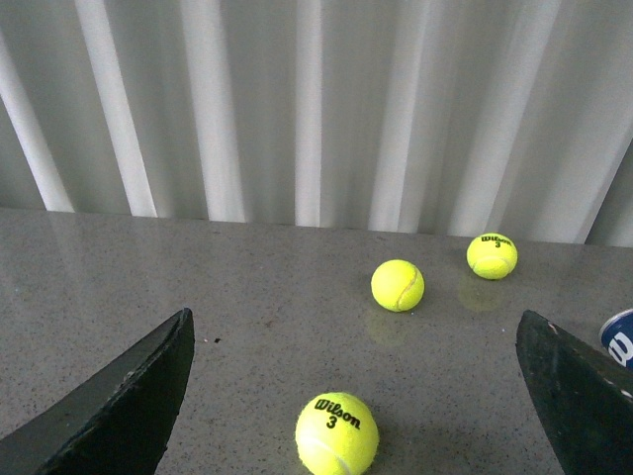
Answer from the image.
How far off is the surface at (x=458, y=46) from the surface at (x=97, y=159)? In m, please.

0.60 m

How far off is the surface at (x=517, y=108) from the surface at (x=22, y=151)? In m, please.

0.80 m

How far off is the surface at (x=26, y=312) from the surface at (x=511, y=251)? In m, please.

0.65 m

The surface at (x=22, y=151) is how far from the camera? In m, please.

0.66 m

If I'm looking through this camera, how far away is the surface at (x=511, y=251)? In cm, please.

57 cm

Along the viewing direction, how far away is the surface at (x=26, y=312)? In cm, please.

49 cm

